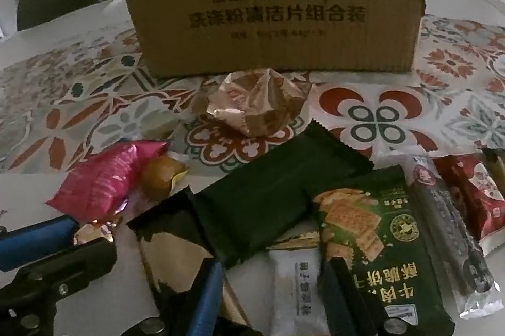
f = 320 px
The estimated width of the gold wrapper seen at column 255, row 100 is 0.047 meters.
